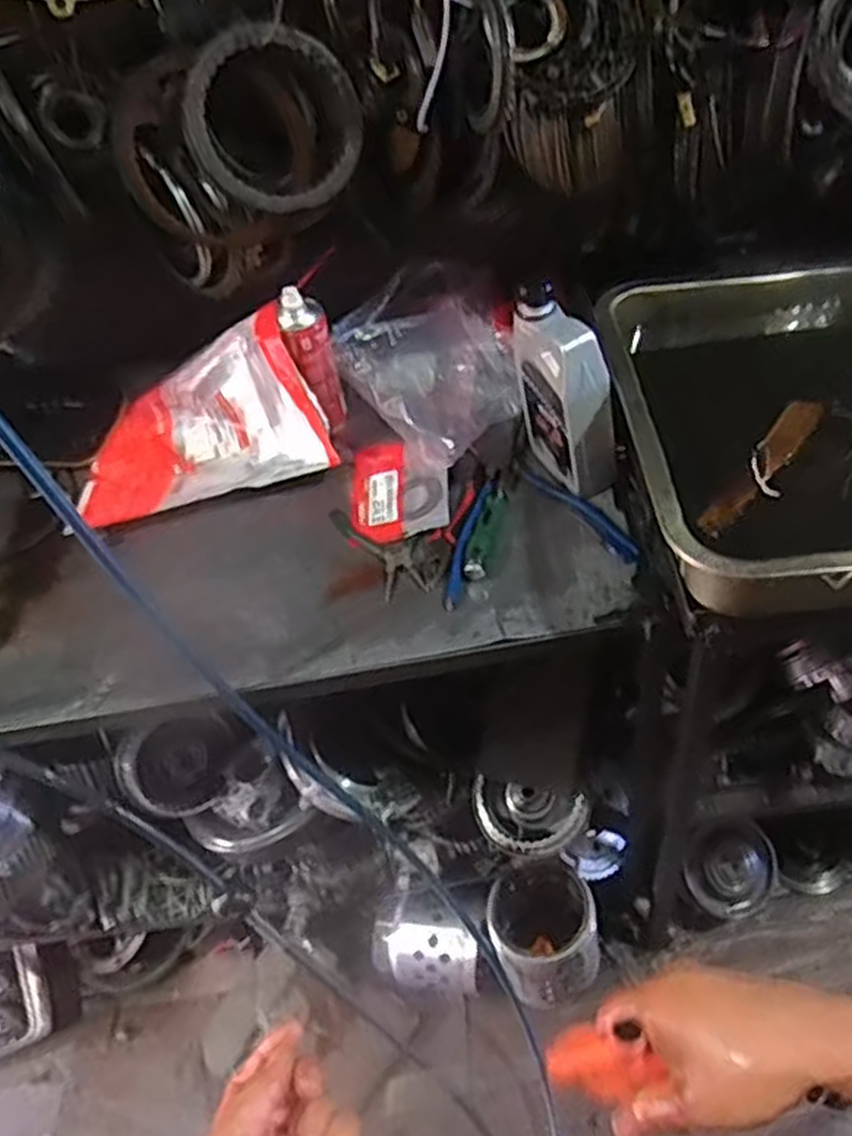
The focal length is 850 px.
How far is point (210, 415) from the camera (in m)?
0.958
